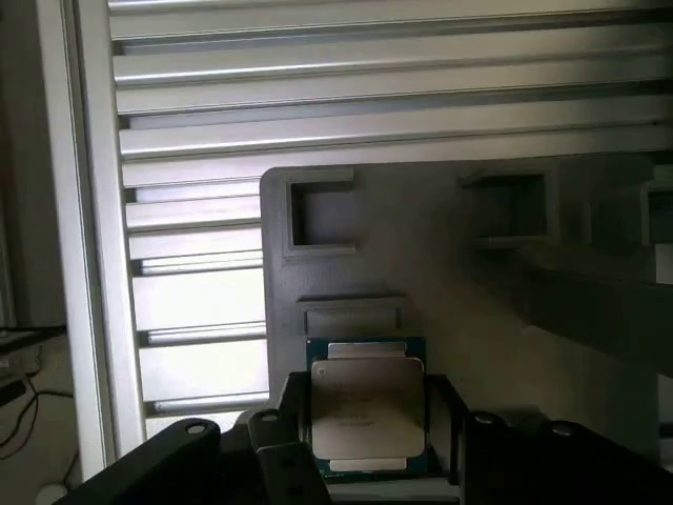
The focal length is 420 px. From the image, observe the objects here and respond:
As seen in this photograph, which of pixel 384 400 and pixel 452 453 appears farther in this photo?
pixel 384 400

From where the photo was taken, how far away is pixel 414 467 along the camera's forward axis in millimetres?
143

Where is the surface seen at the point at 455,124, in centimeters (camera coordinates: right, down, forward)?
(6.5, -7.2, 22.4)

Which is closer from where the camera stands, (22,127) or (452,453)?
(452,453)

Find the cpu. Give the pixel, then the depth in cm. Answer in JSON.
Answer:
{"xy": [368, 404], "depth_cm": 14.0}

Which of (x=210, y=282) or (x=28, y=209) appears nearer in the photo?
(x=210, y=282)

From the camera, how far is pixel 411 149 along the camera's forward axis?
0.223 meters

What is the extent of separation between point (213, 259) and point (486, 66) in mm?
181

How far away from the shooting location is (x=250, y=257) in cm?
22.4

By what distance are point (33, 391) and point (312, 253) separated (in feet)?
3.964

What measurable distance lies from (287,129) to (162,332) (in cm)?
13.0

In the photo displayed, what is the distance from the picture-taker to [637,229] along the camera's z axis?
18.8cm

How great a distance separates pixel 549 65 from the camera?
0.735ft

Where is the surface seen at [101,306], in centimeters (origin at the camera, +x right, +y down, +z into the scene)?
(-13.0, 2.7, 22.8)

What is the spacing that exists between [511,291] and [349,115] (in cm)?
12.9

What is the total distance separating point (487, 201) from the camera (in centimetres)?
22.0

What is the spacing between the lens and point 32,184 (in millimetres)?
1010

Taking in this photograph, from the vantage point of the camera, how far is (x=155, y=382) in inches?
8.85
